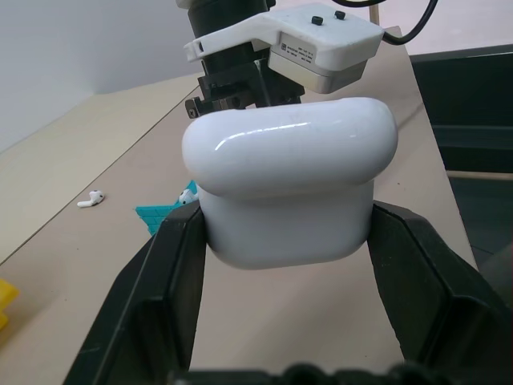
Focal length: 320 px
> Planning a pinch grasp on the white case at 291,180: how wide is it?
Around 4cm, I'd say.
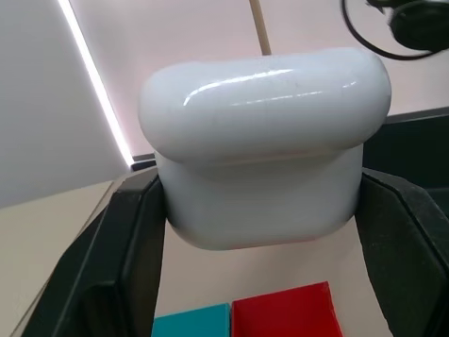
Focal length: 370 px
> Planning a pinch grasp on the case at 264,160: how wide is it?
Around 4cm, I'd say.
